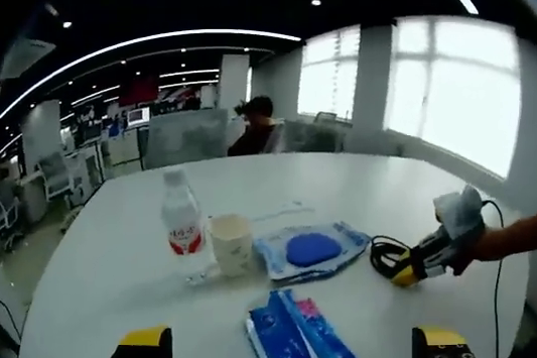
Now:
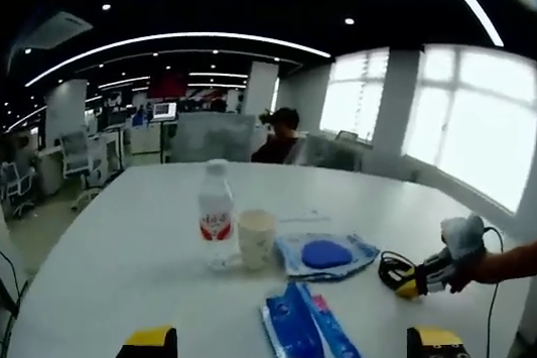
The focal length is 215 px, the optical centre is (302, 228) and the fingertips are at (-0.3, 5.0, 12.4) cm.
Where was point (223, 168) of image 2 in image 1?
[182, 177]
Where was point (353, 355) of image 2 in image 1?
out of view
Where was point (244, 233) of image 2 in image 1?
[217, 242]
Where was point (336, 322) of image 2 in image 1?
[328, 326]
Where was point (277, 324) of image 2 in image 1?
[264, 338]
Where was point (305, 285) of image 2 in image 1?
[288, 292]
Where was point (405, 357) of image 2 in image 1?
[410, 356]
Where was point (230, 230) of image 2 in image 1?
[201, 241]
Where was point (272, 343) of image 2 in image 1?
out of view
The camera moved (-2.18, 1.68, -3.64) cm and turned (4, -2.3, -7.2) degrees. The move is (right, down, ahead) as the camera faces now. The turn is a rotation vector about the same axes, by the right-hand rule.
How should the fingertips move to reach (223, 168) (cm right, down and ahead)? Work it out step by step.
Match in image 1: (182, 177)
Lens distortion: too large to triangulate
Depth: about 27.6 cm
Right of the camera: about -11.0 cm
Down from the camera: about -8.3 cm
Offset = (right, down, depth) - fingertips = (-11.0, -8.3, 27.6) - (-0.3, 5.0, 12.4) = (-10.7, -13.3, 15.2) cm
Between the fingers? no
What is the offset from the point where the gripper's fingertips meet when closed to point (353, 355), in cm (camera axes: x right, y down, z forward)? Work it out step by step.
Match in image 1: out of view, so can't triangulate
Depth: about 23.5 cm
Right of the camera: about 6.4 cm
Down from the camera: about 16.2 cm
Offset = (right, down, depth) - fingertips = (6.4, 16.2, 23.5) - (-0.3, 5.0, 12.4) = (6.7, 11.2, 11.1) cm
Between the fingers? no
